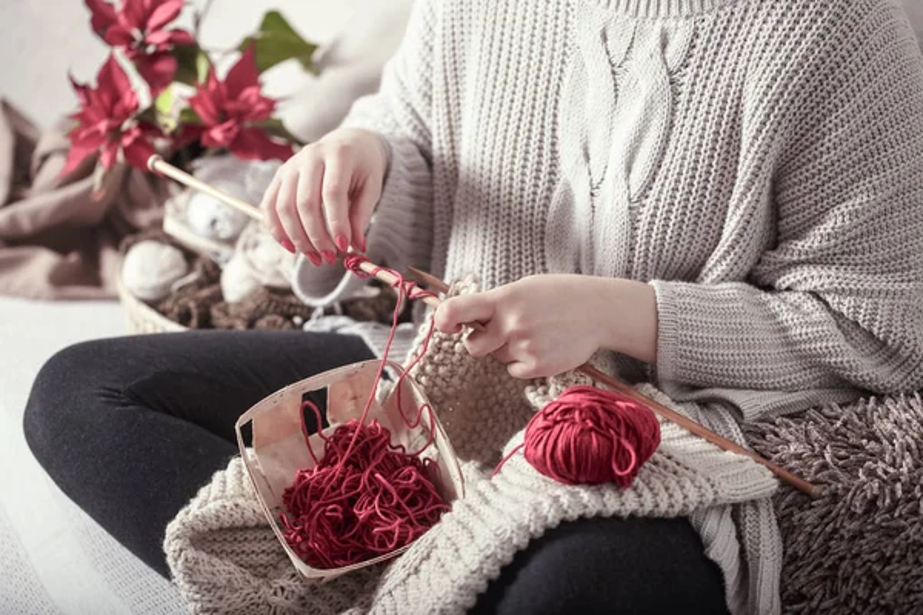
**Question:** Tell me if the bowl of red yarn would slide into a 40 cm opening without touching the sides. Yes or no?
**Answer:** Yes.

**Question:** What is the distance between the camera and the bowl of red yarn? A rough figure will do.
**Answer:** 110 cm.

